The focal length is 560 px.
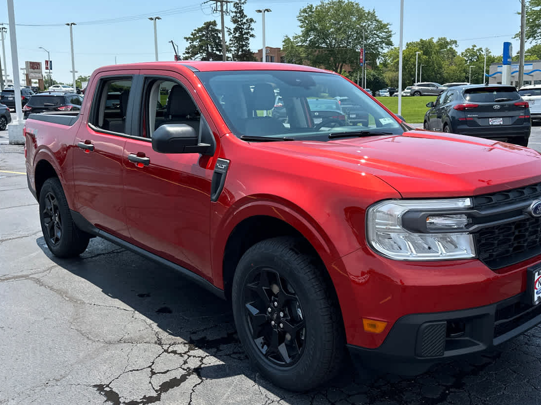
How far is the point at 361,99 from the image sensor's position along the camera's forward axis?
4301mm

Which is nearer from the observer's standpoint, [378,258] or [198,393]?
[378,258]

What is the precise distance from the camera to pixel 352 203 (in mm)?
2588

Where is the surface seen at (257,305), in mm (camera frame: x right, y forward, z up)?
(-73, 3247, -592)

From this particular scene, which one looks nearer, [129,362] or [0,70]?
[129,362]

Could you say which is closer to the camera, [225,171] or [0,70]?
[225,171]

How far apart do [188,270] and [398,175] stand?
5.73ft

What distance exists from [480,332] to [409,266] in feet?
1.52

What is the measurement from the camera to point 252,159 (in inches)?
124

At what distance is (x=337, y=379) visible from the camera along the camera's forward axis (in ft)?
10.7

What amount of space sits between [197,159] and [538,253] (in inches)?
80.0

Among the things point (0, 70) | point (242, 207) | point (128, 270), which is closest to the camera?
point (242, 207)

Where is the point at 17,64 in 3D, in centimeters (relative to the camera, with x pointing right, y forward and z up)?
(-894, 1995, 490)

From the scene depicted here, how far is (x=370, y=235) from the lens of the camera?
2544mm

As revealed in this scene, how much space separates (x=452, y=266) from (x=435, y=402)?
0.92 metres

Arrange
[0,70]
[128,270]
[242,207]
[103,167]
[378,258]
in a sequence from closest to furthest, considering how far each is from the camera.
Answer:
[378,258], [242,207], [103,167], [128,270], [0,70]

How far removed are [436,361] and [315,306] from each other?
62cm

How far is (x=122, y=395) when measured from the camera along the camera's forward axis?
316 cm

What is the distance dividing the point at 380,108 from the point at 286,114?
0.93 meters

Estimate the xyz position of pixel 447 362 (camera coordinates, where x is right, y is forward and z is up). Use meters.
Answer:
(0.83, 2.60, -0.75)

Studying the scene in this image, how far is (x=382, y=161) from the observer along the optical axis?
9.19 feet

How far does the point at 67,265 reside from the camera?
221 inches

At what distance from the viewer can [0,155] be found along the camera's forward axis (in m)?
15.7
